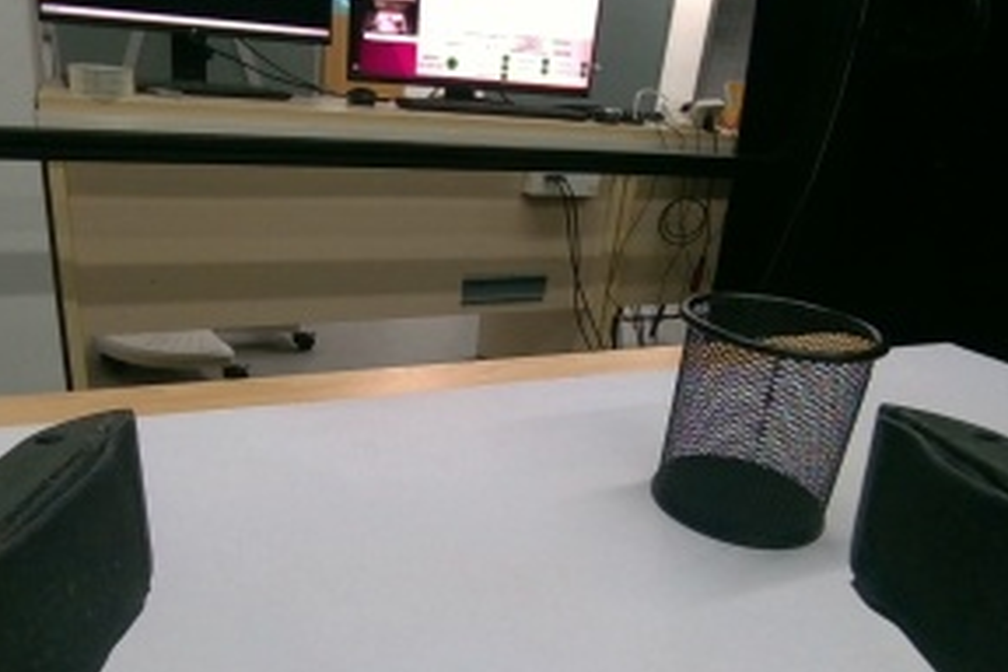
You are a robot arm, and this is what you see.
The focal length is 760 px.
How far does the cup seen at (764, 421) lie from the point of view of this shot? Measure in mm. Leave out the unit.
324
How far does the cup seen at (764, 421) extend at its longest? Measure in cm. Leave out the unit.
12.5
